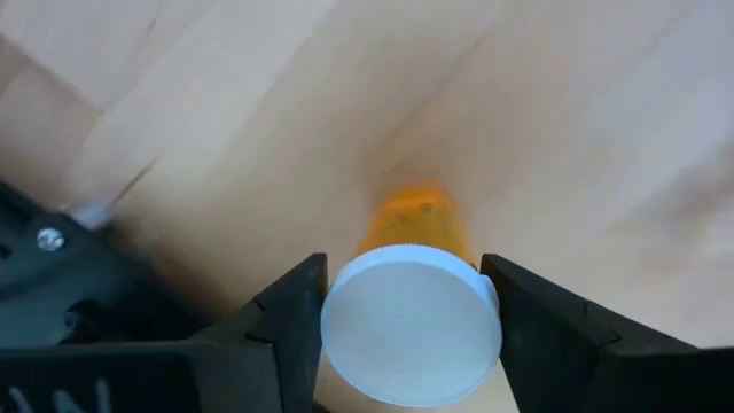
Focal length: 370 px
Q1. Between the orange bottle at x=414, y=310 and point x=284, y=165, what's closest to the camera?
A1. orange bottle at x=414, y=310

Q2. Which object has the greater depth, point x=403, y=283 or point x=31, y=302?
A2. point x=31, y=302

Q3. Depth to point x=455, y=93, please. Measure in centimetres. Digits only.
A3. 14.3

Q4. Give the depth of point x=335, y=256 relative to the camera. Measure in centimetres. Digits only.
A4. 17.2

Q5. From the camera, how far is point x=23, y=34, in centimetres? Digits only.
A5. 14.6

